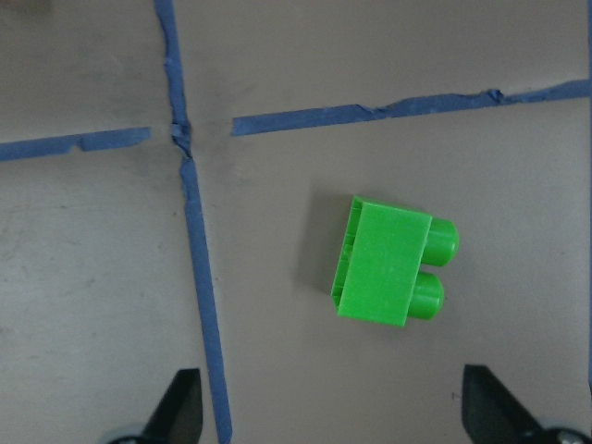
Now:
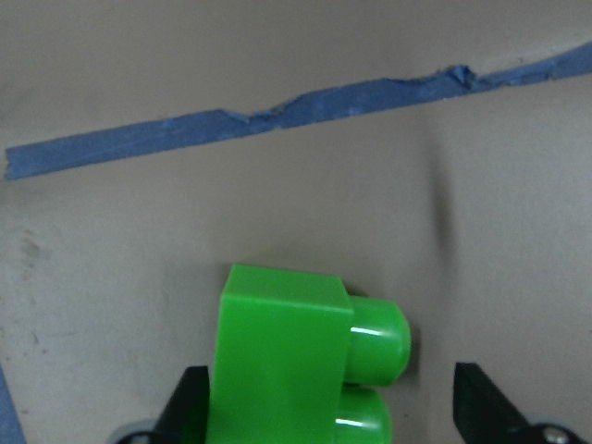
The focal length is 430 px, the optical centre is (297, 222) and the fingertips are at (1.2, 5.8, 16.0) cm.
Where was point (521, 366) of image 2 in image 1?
[519, 271]
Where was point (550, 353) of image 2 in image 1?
[537, 265]
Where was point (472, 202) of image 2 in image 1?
[495, 168]
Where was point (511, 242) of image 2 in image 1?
[517, 194]
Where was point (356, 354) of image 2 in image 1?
[429, 245]
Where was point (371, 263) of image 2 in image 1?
[435, 200]
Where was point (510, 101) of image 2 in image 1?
[521, 111]
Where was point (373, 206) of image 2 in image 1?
[438, 167]
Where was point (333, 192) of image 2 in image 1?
[417, 157]
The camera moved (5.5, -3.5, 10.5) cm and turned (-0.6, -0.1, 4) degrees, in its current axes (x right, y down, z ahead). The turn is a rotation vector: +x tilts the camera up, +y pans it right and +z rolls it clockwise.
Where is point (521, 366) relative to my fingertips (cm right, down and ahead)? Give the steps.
Match in image 1: (519, 271)
Lens distortion: small
With the camera's turn undone = (519, 271) rotated by (0.6, 0.1, -4) degrees = (522, 251)
Shift in y = 251 - 366 = -115 px
Pixels from centre = 251 - 222 = 29 px
Depth = (focal length * move down - pixels from centre * move ahead) / shift = (430 * (-3.5) - 29 * 10.5) / (-115) = (-1505 - 304.5) / (-115) = -1809.5 / (-115) = 15.7 cm
Right of the camera = (x - centre x) * depth / focal length = (521 - 297) * 15.7 / 430 = 8.2 cm
Down from the camera = (y - centre y) * depth / focal length = (366 - 222) * 15.7 / 430 = 5.3 cm
From the fingertips = (right, down, depth) - fingertips = (8.2, 5.3, 15.7) - (1.2, 5.8, 16.0) = (7.0, -0.5, -0.3) cm
Would closing now pinch that exact spot? no
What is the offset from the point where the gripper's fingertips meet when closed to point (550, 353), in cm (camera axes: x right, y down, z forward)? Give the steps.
Match in image 1: (537, 265)
Lens distortion: small
With the camera's turn undone = (537, 265) rotated by (0.6, 0.1, -4) degrees = (540, 244)
Shift in y = 244 - 353 = -109 px
Pixels from centre = 244 - 222 = 22 px
Depth = (focal length * move down - pixels from centre * move ahead) / shift = (430 * (-3.5) - 22 * 10.5) / (-109) = (-1505 - 231) / (-109) = -1736 / (-109) = 15.9 cm
Right of the camera = (x - centre x) * depth / focal length = (550 - 297) * 15.9 / 430 = 9.4 cm
Down from the camera = (y - centre y) * depth / focal length = (353 - 222) * 15.9 / 430 = 4.8 cm
From the fingertips = (right, down, depth) - fingertips = (9.4, 4.8, 15.9) - (1.2, 5.8, 16.0) = (8.2, -1.0, -0.1) cm
Would closing now pinch that exact spot? no
